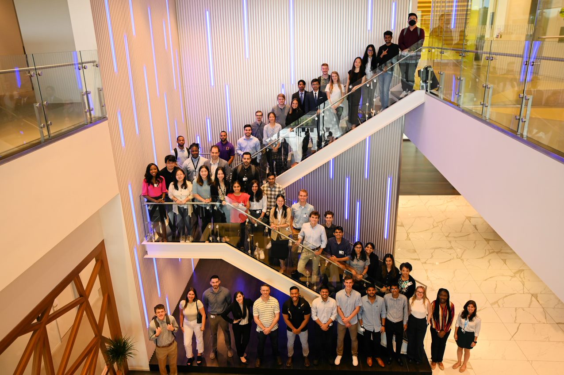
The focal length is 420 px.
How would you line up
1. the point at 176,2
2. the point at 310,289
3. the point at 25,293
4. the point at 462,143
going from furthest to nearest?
the point at 176,2
the point at 310,289
the point at 462,143
the point at 25,293

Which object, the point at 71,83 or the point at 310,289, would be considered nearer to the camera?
the point at 71,83

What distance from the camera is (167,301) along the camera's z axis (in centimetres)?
892

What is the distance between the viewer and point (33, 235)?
177 inches

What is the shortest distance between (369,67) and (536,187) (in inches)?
253

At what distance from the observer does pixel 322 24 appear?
10516 millimetres

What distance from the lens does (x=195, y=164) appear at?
8375mm

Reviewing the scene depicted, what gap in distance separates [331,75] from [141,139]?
451 centimetres

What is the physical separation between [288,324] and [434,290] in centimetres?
437

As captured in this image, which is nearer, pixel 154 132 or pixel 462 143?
pixel 462 143

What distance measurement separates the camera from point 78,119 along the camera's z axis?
5.59m

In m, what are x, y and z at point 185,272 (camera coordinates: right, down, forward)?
(-2.39, 2.10, 10.30)

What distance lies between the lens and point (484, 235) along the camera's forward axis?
41.3 feet

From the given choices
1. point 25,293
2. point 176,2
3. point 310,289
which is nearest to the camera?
point 25,293

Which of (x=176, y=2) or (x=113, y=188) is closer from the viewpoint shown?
(x=113, y=188)

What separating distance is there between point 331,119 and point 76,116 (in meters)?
5.24

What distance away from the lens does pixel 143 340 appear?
7645 millimetres

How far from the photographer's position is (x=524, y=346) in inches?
317

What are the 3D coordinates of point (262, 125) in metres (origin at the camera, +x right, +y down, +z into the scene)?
(-0.46, -1.50, 10.09)

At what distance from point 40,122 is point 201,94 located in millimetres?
6604

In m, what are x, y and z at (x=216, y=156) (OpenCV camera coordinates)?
(-1.30, -0.61, 8.27)

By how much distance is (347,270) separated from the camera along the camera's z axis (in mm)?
7410

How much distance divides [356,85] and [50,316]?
7127 millimetres
